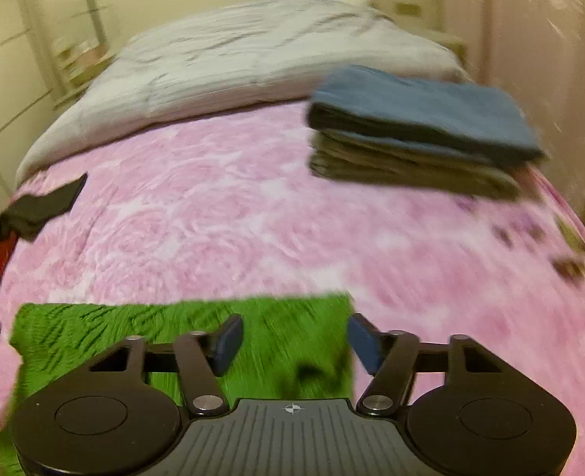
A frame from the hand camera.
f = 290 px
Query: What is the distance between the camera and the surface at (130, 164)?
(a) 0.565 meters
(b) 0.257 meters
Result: (a)
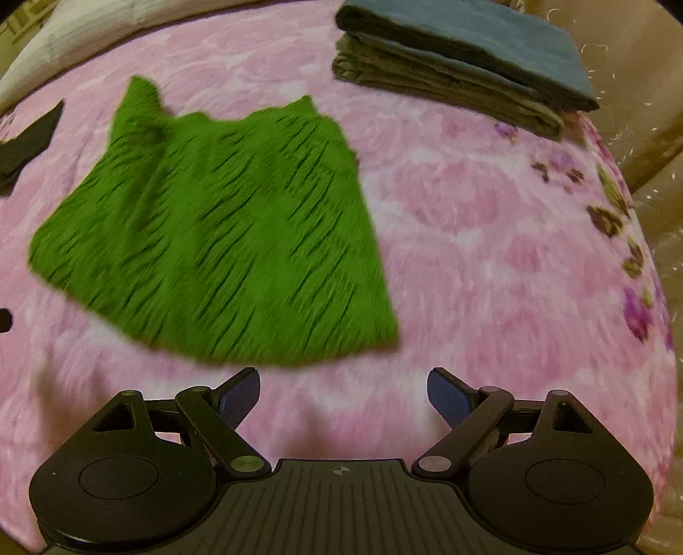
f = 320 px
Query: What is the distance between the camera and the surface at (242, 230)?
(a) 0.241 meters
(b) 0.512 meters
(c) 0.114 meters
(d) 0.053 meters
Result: (a)
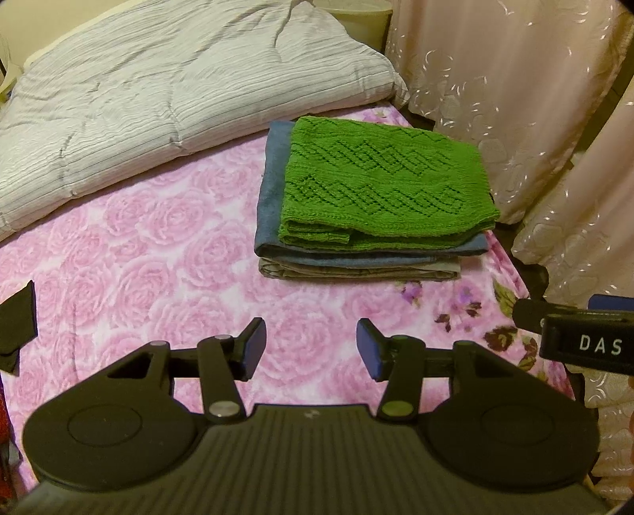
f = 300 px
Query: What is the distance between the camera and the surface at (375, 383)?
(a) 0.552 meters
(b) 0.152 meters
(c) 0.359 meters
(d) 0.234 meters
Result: (c)
